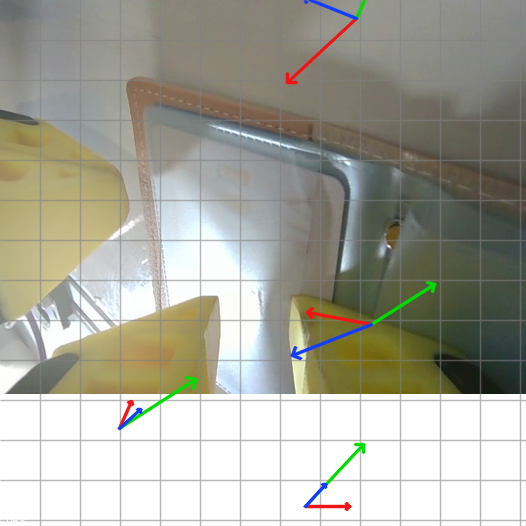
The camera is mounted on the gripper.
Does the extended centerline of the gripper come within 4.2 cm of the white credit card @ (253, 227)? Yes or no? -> yes
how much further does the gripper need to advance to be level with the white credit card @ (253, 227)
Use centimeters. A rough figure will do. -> 1 cm
